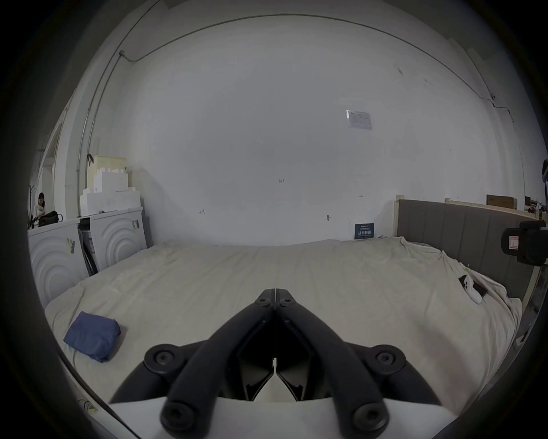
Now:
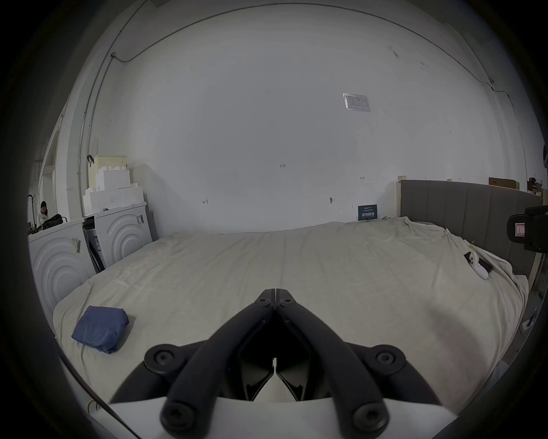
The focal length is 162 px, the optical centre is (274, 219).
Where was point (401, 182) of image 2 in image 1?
[399, 201]
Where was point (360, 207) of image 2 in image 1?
[356, 226]
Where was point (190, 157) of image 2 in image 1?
[190, 165]
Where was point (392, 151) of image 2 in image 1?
[392, 170]
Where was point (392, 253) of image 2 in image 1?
[387, 275]
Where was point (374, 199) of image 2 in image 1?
[371, 217]
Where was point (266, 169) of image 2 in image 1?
[264, 183]
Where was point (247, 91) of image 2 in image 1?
[251, 103]
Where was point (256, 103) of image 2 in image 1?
[259, 115]
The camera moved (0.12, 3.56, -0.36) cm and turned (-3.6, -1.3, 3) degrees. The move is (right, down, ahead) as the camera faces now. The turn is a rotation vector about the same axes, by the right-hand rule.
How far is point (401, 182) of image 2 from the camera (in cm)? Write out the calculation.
Same point in image 1: (399, 201)
Lens distortion: too large to triangulate
Estimated depth ≈ 98.9 cm
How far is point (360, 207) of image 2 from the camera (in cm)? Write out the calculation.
Same point in image 1: (356, 226)
Lens distortion: too large to triangulate
Estimated depth ≈ 115.3 cm
